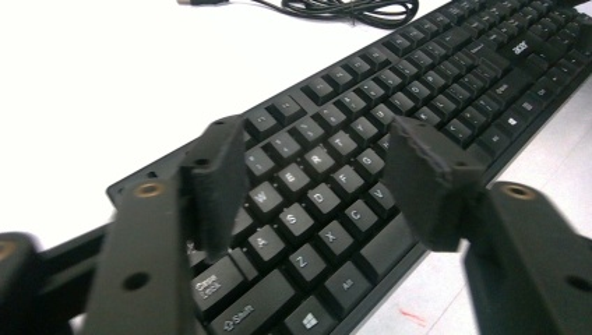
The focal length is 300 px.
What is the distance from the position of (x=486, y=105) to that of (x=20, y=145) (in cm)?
29.7

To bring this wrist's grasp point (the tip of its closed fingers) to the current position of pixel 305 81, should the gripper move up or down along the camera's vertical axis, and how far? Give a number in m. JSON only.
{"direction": "up", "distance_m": 0.053}

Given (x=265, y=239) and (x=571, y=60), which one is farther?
(x=571, y=60)

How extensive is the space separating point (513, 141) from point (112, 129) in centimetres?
26.0

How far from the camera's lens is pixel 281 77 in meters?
0.230

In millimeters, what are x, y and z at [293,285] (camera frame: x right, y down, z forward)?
(-1, 54, 138)

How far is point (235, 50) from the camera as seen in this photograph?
241 mm

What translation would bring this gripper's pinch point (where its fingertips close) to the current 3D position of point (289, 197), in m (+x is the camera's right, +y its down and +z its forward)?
(-0.008, 0.020, 0.052)

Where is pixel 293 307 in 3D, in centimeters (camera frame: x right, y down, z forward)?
(-0.1, 6.3, 13.5)

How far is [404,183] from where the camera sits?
99 mm

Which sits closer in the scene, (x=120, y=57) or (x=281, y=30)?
(x=120, y=57)

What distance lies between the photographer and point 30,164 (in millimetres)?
171

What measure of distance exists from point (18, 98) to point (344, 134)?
0.684ft

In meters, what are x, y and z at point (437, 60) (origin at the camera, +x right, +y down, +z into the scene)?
(0.107, -0.081, 0.229)

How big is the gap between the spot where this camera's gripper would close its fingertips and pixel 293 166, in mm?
58

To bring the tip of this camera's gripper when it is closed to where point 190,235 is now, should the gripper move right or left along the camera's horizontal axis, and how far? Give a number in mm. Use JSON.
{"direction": "left", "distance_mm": 33}

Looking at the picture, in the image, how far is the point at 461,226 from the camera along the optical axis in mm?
82

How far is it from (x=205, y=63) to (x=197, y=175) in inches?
6.98

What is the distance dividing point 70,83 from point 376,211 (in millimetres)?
217

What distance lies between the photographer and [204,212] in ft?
0.267

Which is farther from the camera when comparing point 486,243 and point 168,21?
point 168,21

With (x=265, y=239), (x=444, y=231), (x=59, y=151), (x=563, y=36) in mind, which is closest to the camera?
(x=444, y=231)

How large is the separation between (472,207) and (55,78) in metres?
0.255

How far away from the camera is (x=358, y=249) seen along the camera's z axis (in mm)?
153

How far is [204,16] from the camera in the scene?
0.261m

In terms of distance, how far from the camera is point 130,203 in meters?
0.073

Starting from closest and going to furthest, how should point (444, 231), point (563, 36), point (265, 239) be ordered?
point (444, 231) < point (265, 239) < point (563, 36)
